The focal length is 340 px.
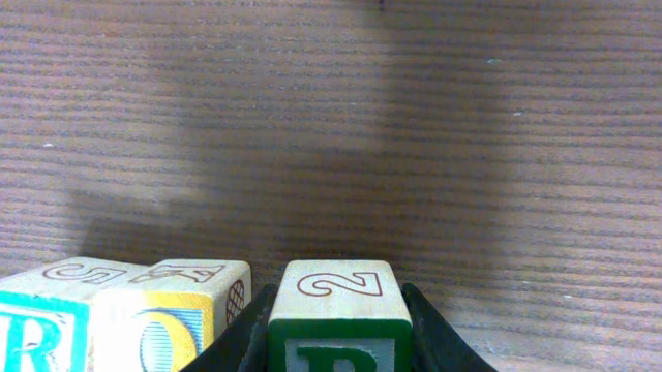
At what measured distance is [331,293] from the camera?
0.080 metres

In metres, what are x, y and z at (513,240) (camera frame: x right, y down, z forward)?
(0.056, 0.017, 0.103)

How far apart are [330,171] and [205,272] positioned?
4.7cm

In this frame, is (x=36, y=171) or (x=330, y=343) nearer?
(x=330, y=343)

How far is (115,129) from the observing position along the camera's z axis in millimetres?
109

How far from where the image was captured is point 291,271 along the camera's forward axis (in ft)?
0.307

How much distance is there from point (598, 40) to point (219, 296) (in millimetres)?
130

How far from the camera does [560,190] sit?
0.102m

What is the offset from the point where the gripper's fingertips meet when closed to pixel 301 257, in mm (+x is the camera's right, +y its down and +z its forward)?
(-9, -11, 12)

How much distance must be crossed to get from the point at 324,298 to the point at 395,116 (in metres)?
0.058

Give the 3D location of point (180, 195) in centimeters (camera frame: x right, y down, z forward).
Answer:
(-5.0, 0.3, 10.9)

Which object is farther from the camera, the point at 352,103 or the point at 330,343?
the point at 352,103

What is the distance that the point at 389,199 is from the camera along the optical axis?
0.105m

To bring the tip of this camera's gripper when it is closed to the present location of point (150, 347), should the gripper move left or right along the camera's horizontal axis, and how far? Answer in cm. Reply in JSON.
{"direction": "left", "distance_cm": 4.3}

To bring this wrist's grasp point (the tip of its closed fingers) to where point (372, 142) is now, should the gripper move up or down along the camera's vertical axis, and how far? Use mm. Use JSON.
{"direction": "up", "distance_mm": 47}

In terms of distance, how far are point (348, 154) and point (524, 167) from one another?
2.13 inches

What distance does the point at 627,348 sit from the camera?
0.103 m

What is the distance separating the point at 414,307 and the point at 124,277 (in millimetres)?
82

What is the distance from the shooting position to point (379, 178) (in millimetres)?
105

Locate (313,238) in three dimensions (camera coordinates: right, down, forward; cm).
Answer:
(-0.6, 1.6, 10.7)

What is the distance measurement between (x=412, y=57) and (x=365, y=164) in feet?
0.118

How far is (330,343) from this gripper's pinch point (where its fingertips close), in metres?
0.026

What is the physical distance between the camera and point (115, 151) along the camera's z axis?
0.358 feet

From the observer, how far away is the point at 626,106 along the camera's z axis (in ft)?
0.327

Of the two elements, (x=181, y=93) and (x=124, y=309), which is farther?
(x=181, y=93)
